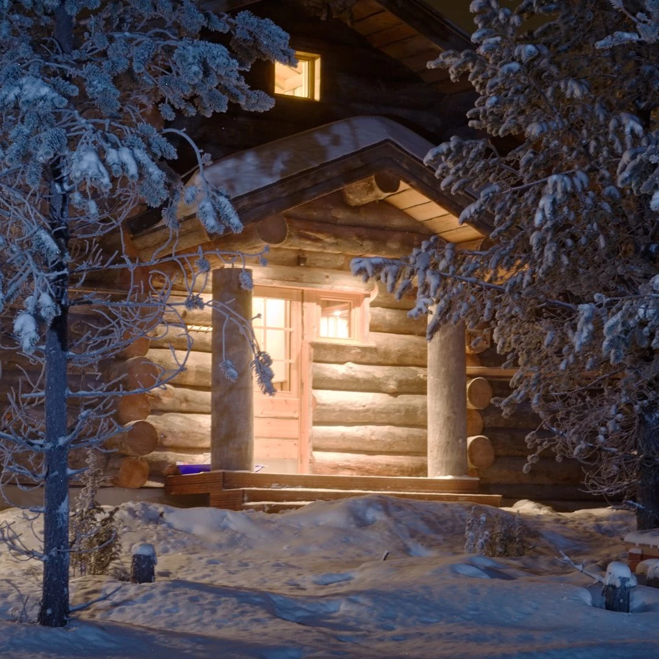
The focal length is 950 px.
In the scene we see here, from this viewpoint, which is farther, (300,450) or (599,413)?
(300,450)

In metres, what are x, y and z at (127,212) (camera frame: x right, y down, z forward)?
(-1.33, -0.77, 6.28)

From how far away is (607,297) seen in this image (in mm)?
8633

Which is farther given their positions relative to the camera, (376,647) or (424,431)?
(424,431)

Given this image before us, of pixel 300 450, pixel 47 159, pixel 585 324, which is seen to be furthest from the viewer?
pixel 300 450

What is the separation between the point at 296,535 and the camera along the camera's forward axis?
9766 millimetres

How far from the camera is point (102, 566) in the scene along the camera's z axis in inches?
311

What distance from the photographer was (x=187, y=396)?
39.7 feet

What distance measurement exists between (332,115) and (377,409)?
4317 millimetres

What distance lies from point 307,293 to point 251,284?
6.87 m

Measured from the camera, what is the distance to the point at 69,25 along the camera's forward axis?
6461mm

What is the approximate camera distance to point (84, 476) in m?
9.12

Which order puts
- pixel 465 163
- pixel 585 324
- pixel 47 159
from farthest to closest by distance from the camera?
pixel 465 163 → pixel 585 324 → pixel 47 159

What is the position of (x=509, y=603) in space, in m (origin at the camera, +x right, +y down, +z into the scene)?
(1.37, 2.08, 7.23)

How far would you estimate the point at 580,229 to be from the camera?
8953 mm

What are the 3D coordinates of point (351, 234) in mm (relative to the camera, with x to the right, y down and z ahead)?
(282, -1236, 12422)

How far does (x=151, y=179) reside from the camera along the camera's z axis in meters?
6.04

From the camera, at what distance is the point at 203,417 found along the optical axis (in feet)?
40.0

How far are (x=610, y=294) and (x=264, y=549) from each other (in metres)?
4.19

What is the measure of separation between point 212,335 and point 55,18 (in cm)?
572

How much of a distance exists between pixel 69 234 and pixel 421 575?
155 inches

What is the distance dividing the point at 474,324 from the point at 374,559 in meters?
2.53

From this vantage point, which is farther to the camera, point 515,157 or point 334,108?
point 334,108
